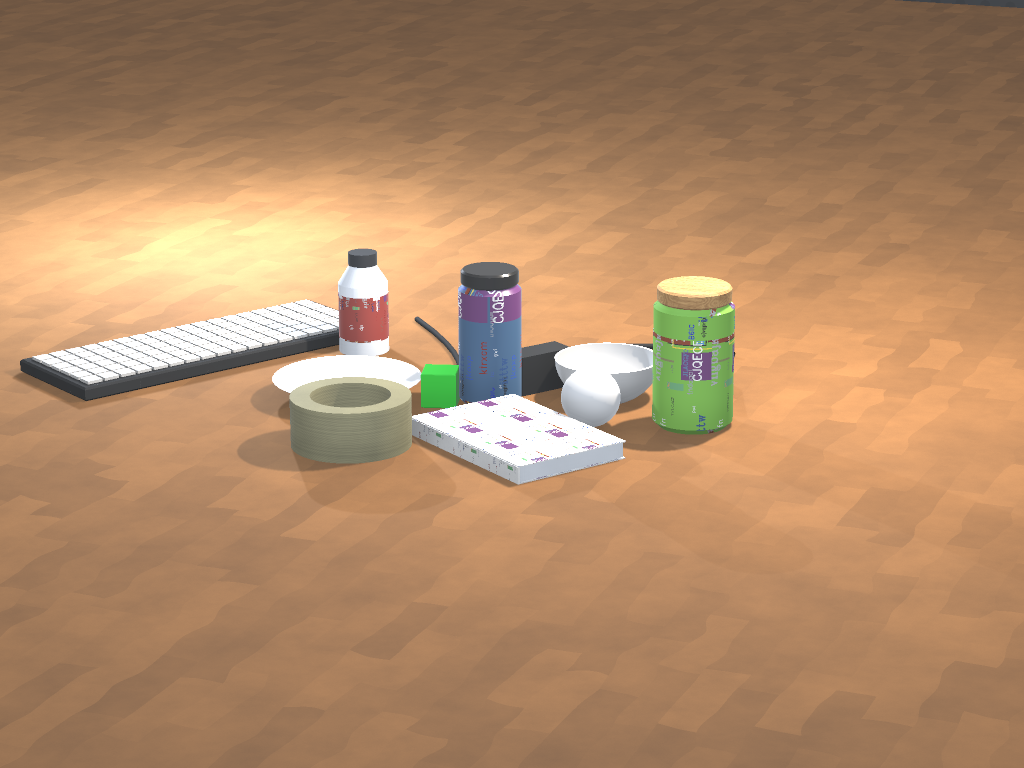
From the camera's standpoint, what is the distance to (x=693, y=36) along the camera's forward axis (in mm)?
4562

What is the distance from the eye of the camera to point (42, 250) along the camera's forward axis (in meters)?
3.157

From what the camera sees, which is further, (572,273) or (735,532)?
(572,273)

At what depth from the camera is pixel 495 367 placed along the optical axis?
2540 mm

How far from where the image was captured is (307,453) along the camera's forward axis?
2.420 m

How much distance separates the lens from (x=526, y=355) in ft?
8.513

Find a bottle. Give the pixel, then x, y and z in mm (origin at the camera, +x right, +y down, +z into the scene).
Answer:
[363, 306], at (-153, -80, 2714)

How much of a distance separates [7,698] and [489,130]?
2.022 metres

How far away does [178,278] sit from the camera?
3.032m

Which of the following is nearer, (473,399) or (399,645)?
(399,645)

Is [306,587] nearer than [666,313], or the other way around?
[306,587]

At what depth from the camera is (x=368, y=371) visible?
8.669 ft

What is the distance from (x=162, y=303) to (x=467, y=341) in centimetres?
52.3

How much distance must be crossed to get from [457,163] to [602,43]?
37.94 inches

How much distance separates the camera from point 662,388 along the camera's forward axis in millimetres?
2479

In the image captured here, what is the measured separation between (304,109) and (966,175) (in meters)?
1.032

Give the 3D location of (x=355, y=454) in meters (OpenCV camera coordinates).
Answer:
(-0.143, 0.065, 2.405)

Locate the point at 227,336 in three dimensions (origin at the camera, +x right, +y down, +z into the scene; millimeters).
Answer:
(-297, -50, 2743)
